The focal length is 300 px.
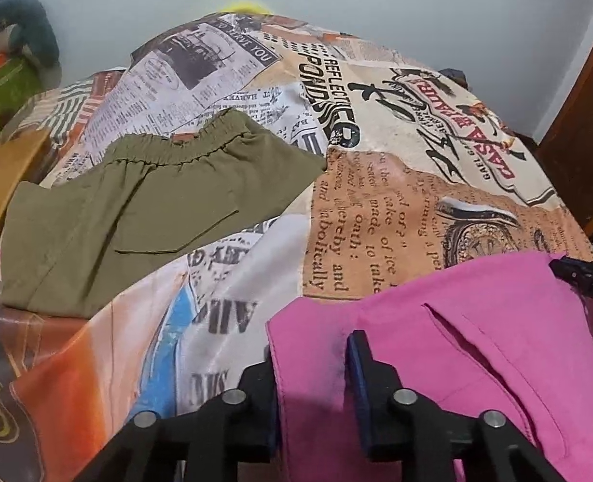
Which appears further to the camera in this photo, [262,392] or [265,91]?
[265,91]

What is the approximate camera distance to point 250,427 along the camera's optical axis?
6.8 centimetres

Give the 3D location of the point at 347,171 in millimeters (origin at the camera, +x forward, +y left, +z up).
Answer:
(214, -37, 52)

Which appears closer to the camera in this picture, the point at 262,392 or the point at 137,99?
the point at 262,392

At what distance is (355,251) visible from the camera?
0.165 metres

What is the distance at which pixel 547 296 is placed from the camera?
0.158 metres

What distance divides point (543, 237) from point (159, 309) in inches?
14.51

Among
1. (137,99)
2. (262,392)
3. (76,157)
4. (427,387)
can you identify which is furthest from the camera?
(137,99)

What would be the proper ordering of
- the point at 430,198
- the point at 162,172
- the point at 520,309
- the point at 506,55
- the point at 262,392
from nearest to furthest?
the point at 262,392, the point at 520,309, the point at 430,198, the point at 162,172, the point at 506,55

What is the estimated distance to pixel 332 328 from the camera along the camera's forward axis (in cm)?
11.8

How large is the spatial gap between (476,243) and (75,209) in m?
0.360

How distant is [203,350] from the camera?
124 mm

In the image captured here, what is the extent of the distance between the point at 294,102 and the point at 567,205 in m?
2.064

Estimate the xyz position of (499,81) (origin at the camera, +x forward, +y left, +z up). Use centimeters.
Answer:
(130.7, -120.3, 101.8)

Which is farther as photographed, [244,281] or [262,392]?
[244,281]

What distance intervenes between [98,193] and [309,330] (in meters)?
0.255

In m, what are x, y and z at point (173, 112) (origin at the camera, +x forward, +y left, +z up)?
(0.353, 0.167, 0.176)

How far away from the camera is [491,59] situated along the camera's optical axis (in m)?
1.184

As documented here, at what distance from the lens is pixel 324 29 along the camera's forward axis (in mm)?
484

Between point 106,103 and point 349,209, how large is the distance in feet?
1.386

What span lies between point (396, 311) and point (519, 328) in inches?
3.28

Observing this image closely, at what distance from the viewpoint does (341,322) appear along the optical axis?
12.3cm

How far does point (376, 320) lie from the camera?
0.126m
